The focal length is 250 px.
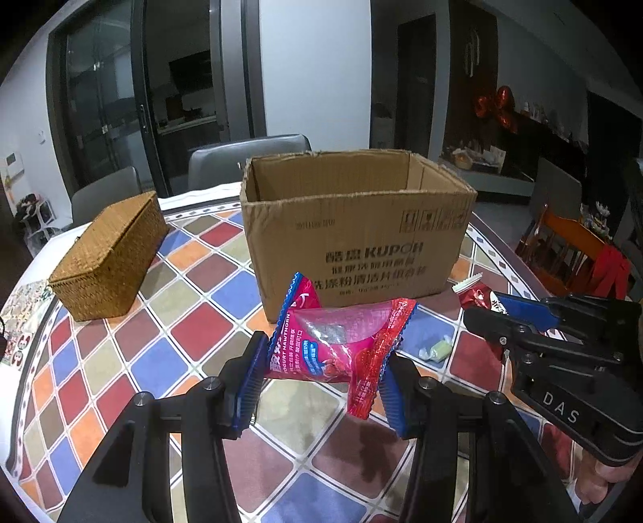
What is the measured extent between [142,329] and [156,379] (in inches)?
3.40

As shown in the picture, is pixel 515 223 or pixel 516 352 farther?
pixel 515 223

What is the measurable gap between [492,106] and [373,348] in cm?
286.0

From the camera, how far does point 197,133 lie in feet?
8.507

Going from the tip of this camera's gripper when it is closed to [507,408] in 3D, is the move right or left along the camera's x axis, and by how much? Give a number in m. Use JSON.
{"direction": "right", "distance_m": 0.064}

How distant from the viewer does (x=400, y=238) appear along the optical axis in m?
0.222

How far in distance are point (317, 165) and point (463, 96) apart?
8.284ft

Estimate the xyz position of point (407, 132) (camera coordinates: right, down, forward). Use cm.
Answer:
(118.9, -187.6, 275.4)

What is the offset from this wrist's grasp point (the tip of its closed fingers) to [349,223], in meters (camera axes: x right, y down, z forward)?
(0.026, -0.076, 0.072)

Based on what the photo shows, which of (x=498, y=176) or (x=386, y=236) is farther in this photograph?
(x=498, y=176)

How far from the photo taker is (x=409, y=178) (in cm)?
32.9

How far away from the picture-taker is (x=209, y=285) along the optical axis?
331 mm

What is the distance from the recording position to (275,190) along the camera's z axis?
12.32 inches

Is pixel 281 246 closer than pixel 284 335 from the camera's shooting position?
No

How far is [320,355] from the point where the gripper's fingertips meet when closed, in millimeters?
33

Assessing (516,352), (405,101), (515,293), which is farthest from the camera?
(405,101)

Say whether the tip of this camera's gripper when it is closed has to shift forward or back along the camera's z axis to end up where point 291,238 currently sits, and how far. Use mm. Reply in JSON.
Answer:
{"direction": "forward", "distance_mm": 72}

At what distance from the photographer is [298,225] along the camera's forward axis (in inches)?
7.68

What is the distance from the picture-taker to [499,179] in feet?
6.217

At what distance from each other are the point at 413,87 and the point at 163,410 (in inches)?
137.66

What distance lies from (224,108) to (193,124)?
1.889 m

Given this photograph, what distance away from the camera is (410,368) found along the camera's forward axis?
0.289 feet

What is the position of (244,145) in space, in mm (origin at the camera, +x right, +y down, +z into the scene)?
(-212, -366, 620)

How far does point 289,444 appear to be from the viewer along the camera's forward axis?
0.586ft

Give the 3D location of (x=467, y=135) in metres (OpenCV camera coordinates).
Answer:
(1.549, -1.434, 1.927)

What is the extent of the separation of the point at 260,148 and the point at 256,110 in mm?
697

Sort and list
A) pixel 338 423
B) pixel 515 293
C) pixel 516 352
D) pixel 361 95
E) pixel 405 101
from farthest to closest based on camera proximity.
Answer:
pixel 405 101 → pixel 361 95 → pixel 515 293 → pixel 338 423 → pixel 516 352
